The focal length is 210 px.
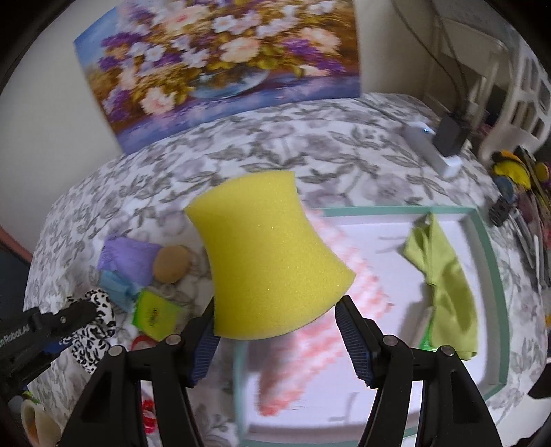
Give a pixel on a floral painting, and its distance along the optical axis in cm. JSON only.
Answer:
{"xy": [220, 65], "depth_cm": 29.7}

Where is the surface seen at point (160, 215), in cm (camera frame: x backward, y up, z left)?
(-28.4, 4.1, 17.9)

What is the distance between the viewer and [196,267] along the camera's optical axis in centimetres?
23.6

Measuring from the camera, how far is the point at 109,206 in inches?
12.90

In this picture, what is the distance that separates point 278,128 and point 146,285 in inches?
12.74

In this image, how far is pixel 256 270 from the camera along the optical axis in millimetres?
98

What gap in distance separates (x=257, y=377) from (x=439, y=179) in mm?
359

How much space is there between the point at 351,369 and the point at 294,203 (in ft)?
0.515

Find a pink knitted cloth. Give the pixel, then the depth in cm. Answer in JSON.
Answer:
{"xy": [316, 337], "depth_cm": 15.8}

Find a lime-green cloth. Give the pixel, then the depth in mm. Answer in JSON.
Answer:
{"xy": [444, 272], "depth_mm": 176}

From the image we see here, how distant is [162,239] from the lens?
0.860 ft

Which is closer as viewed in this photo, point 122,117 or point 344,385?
point 344,385

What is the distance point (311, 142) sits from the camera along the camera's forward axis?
0.307m

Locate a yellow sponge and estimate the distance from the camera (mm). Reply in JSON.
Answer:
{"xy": [269, 261], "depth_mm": 100}

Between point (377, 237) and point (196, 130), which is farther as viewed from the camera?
point (196, 130)

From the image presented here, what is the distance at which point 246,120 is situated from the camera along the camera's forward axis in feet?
1.217

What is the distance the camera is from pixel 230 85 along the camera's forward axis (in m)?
0.337

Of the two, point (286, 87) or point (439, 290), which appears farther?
point (286, 87)

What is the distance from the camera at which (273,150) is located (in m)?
0.309

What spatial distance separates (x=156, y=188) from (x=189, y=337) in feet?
1.023

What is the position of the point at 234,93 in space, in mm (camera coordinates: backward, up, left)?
(-352, 308, 93)

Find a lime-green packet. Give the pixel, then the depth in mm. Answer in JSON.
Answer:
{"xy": [157, 309], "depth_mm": 192}
